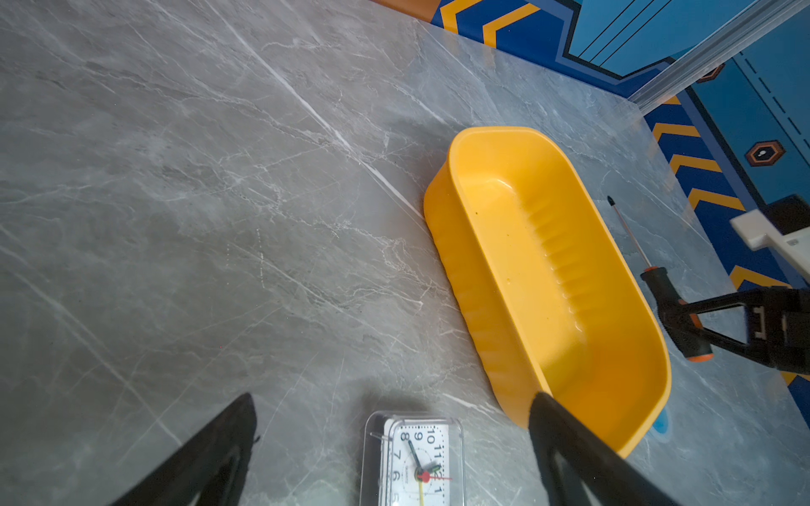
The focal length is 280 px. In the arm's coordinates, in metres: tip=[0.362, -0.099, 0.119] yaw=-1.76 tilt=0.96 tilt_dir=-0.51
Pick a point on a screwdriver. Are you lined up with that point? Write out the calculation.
Screwdriver: pixel (696, 348)
Going straight down, the gripper lands at: (327, 401)
Error right in the picture ≈ 0.368 m
Error up in the picture ≈ 0.037 m
Picture right, in the arm's axes = (cos(yaw), sin(yaw)) = (cos(-1.76), sin(-1.76)) = (-0.188, -0.982)
Picture up, in the arm's axes = (-sin(yaw), cos(yaw)) = (0.982, -0.188)
Move = error right · picture right + error up · picture up = 0.368 · (-0.188, -0.982) + 0.037 · (0.982, -0.188) = (-0.033, -0.368) m
Target = tip + move = (0.362, -0.099) + (-0.033, -0.368) = (0.329, -0.467) m
Distance to move = √((-0.033)² + (-0.368)²) = 0.369 m
Lined up (within 0.02 m)? 0.369 ≥ 0.02, so no
